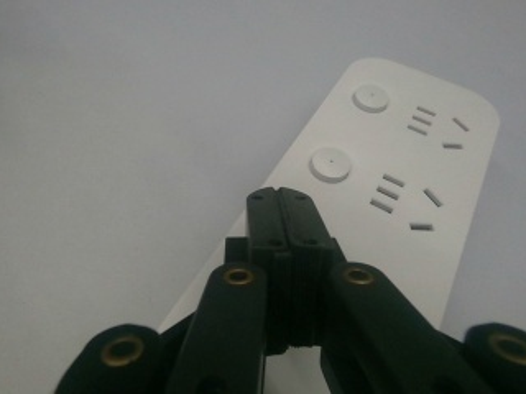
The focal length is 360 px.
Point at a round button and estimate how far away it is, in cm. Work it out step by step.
Location: (329, 161)
Endpoints: (309, 165), (350, 165)
Size in the image = 350 - 309 = 41 px
Physical size ≈ 1.5 cm
Depth = focal length * physical size / size in the image = 360 * 1.5 / 41 = 13.2 cm
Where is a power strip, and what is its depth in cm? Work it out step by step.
Location: (388, 155)
Endpoints: (319, 110), (470, 221)
Size in the image = sqrt((470 - 319)^2 + (221 - 110)^2) = 187 px
Physical size ≈ 6.8 cm
Depth = focal length * physical size / size in the image = 360 * 6.8 / 187 = 13.1 cm
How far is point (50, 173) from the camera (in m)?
0.16
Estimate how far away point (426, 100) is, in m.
0.15
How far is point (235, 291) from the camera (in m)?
0.07
